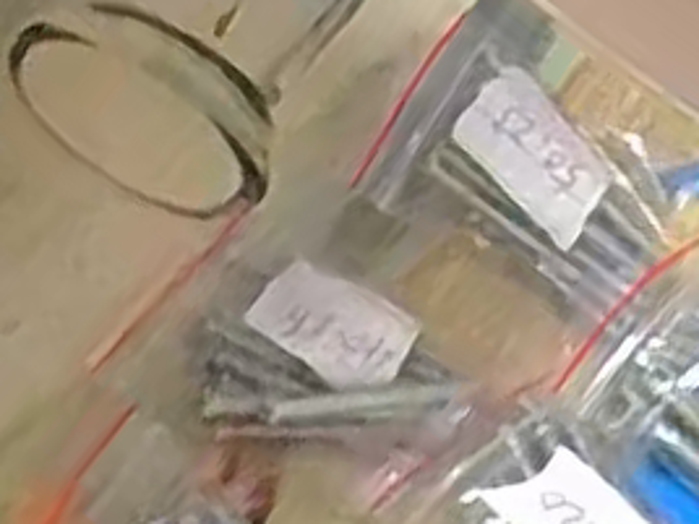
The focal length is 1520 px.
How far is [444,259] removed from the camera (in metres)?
0.308

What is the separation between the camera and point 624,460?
28.8 centimetres

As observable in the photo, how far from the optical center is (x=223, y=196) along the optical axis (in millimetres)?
317

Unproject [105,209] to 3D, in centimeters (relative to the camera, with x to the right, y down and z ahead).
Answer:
(-5.1, -1.1, 31.6)

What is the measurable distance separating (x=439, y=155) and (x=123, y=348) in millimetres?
75

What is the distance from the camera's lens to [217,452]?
289 mm

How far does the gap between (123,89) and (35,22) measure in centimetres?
2.7

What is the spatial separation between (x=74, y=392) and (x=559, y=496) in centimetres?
9.8

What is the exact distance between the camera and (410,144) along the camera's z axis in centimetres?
31.1

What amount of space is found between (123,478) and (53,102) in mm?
89

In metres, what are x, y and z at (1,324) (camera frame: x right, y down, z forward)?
(-0.071, 0.013, 0.306)

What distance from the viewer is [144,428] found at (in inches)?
11.56

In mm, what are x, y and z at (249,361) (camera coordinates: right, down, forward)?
(-20, 19, 296)

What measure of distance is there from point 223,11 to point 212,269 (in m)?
0.067

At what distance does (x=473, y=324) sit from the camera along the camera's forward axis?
11.92 inches

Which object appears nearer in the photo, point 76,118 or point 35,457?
point 35,457

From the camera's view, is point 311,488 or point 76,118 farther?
point 76,118

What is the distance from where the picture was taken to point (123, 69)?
331 mm

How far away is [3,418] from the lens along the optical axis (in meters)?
0.296

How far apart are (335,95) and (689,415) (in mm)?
100
